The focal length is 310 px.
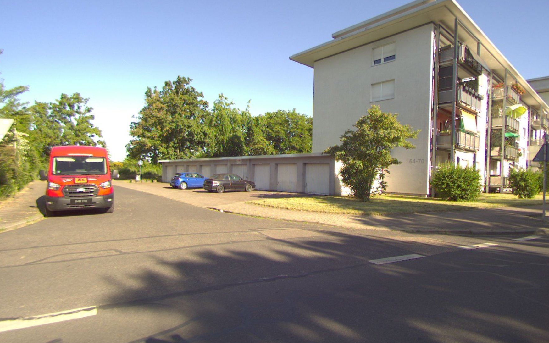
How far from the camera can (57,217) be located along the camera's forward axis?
9.29 metres

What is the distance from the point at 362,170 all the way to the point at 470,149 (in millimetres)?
11945

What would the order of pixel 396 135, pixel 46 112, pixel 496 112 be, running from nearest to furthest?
pixel 396 135, pixel 496 112, pixel 46 112

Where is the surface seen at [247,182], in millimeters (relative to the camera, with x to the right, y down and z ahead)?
(-2095, 856, 24064)

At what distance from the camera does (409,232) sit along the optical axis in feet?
28.4

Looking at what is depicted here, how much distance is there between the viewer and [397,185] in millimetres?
23172

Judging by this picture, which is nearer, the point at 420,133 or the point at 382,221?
the point at 382,221

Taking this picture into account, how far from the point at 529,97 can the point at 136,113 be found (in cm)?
5664

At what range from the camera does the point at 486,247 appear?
275 inches

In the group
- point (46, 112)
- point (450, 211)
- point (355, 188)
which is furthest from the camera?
point (46, 112)

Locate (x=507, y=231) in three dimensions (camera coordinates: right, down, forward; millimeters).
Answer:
(7207, 1784, 9660)

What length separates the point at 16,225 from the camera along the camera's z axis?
8.07 m

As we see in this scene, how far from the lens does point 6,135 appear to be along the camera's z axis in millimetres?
11957

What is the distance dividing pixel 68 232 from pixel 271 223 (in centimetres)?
520

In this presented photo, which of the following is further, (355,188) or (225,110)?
(225,110)

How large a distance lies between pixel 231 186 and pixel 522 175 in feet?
70.9

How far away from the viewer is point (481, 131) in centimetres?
3107

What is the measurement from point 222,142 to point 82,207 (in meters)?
31.0

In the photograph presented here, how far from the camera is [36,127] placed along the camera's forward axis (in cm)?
3531

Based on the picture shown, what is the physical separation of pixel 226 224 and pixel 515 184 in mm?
24817

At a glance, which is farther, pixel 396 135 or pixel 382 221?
pixel 396 135

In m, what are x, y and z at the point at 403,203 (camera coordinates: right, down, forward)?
(5.80, 1.37, 13.98)

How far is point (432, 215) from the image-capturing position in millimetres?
11549
